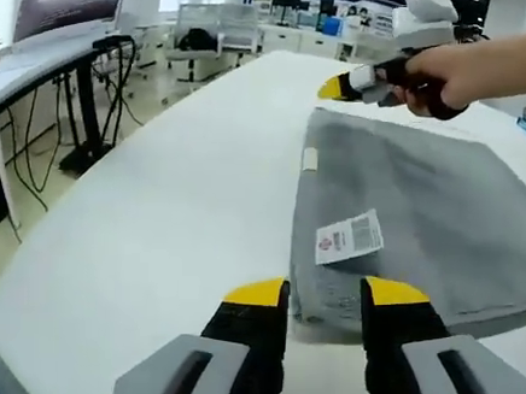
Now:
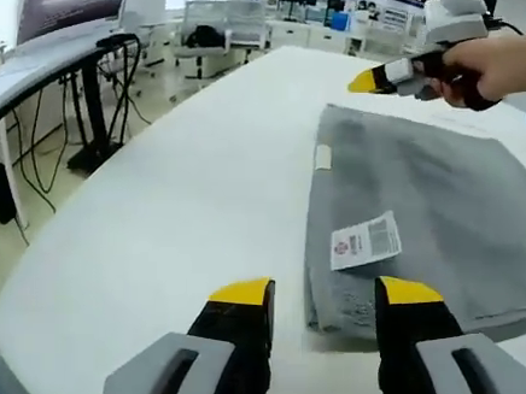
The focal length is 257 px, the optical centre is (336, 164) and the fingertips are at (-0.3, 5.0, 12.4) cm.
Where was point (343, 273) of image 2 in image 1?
[327, 268]
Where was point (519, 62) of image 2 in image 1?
[487, 68]
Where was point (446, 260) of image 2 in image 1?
[430, 259]
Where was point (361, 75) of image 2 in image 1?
[329, 82]
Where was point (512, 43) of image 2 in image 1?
[479, 50]
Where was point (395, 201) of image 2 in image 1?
[378, 201]
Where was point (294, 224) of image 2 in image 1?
[281, 222]
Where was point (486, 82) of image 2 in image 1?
[450, 90]
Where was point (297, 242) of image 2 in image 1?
[283, 239]
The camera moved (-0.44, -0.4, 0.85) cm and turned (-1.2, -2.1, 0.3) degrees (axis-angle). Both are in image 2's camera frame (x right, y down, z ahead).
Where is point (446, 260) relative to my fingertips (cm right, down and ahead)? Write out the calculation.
Match in image 1: (430, 259)
Lens distortion: too large to triangulate
Depth by eye: about 18.3 cm
Right of the camera: about 9.0 cm
Down from the camera: about 7.8 cm
From the fingertips = (right, down, depth) - fingertips = (9.0, 7.8, 18.3) - (-0.3, 5.0, 12.4) = (9.3, 2.8, 5.9) cm
If I closed now, would that point be between the fingertips? no
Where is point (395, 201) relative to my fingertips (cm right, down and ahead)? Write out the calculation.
Match in image 1: (378, 201)
Lens distortion: small
With the camera's turn undone = (378, 201) rotated by (1.2, 2.1, -0.3) degrees = (388, 196)
Parallax in x = 388 - 395 = -7 px, too small to triangulate
Depth by eye: about 23.7 cm
Right of the camera: about 5.6 cm
Down from the camera: about 3.6 cm
From the fingertips = (right, down, depth) - fingertips = (5.6, 3.6, 23.7) - (-0.3, 5.0, 12.4) = (5.9, -1.4, 11.3) cm
If I closed now, would that point be between the fingertips? no
